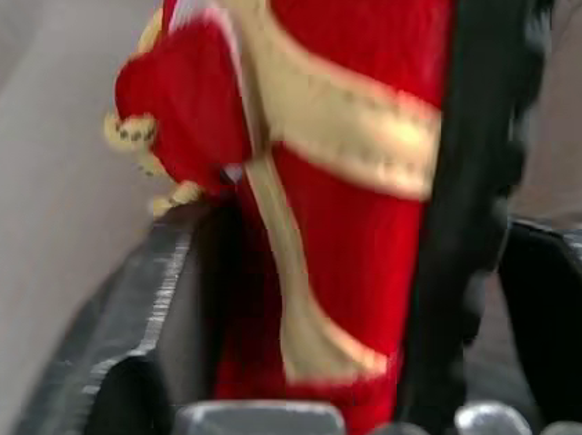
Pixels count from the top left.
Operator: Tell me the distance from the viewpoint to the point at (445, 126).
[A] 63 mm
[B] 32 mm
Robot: [A] 63 mm
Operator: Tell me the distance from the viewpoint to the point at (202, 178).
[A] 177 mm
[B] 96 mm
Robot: [B] 96 mm
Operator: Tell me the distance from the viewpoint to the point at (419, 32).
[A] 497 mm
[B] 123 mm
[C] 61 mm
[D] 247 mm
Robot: [C] 61 mm
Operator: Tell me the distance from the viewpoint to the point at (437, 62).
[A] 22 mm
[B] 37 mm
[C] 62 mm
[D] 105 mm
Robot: [C] 62 mm
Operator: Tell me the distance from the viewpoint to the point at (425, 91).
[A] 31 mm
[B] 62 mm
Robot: [B] 62 mm
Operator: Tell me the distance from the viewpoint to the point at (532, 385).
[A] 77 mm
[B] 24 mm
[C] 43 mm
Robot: [A] 77 mm
